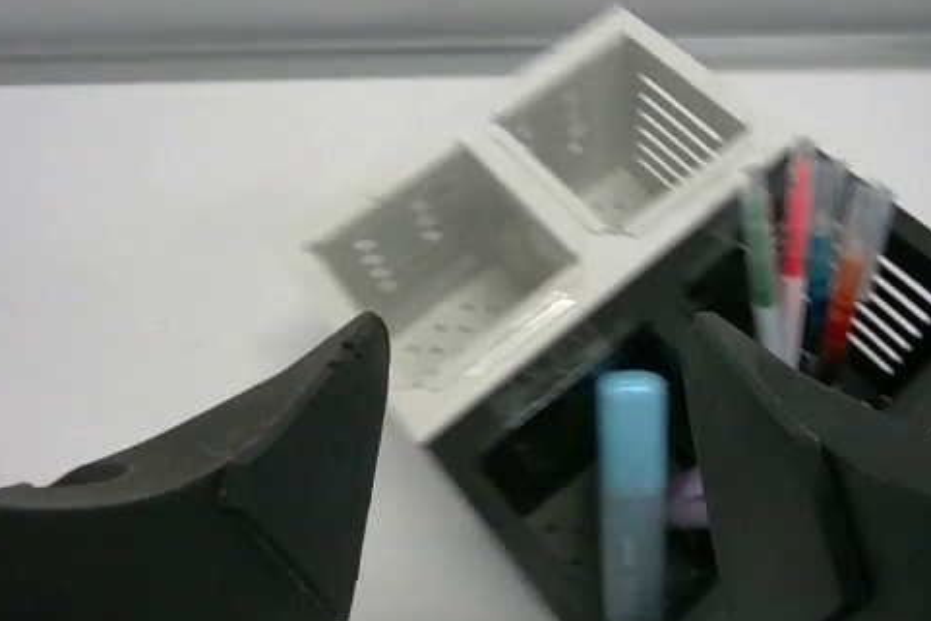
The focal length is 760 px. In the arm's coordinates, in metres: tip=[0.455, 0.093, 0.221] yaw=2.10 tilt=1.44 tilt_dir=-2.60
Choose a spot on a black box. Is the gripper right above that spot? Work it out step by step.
Black box: at (928, 310)
Spot straight below the gripper: (589, 555)
Error right in the image ≈ 0.135 m
Error up in the image ≈ 0.066 m
Image right, in the arm's axes = (cos(yaw), sin(yaw)) = (cos(2.10), sin(2.10)) = (-0.505, 0.863)
Image up, in the arm's axes = (-sin(yaw), cos(yaw)) = (-0.863, -0.505)
Move = error right × image right + error up × image up = 0.135 × (-0.505, 0.863) + 0.066 × (-0.863, -0.505) = (-0.125, 0.083) m
Goal = tip + move = (0.455, 0.093) + (-0.125, 0.083) = (0.330, 0.176) m
Length of the move = √((-0.125)² + 0.083²) = 0.150 m
Lined up (within 0.02 m)? 0.150 ≥ 0.02, so no
